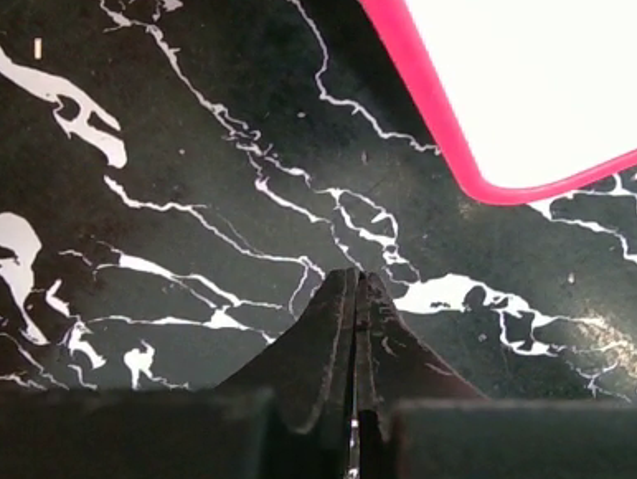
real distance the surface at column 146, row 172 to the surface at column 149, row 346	6.4cm
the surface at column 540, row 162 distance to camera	15.4cm
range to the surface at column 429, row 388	8.1cm
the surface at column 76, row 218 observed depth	19.7cm
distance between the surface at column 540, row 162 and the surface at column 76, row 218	13.4cm
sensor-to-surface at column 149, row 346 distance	22.1cm
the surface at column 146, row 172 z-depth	18.8cm
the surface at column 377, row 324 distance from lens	10.7cm
